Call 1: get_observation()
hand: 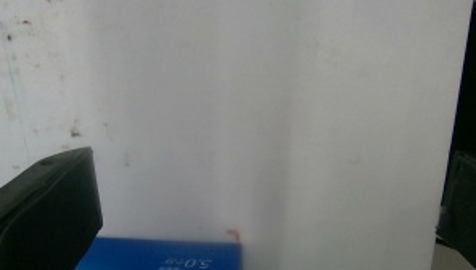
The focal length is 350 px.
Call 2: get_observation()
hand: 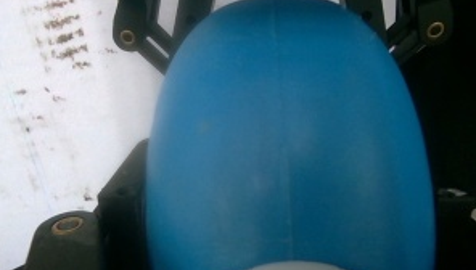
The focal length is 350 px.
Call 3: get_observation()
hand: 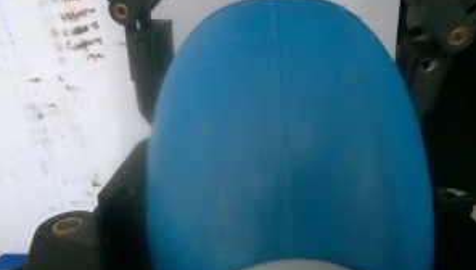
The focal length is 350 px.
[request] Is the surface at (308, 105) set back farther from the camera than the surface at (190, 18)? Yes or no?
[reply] no
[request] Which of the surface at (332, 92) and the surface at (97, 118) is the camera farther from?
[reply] the surface at (97, 118)
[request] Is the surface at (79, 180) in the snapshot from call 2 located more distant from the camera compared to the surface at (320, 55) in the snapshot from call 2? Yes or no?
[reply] yes
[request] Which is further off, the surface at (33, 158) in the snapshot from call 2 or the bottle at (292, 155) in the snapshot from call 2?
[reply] the surface at (33, 158) in the snapshot from call 2
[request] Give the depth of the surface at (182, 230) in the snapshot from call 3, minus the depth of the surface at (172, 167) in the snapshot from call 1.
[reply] -18.1 cm
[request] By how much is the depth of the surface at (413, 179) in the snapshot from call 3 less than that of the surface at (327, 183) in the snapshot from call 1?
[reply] 17.1 cm
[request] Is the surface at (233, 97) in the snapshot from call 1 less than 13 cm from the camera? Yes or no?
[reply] no
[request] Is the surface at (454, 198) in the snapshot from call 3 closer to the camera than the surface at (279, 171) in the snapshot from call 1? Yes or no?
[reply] yes
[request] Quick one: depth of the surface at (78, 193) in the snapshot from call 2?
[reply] 30.6 cm
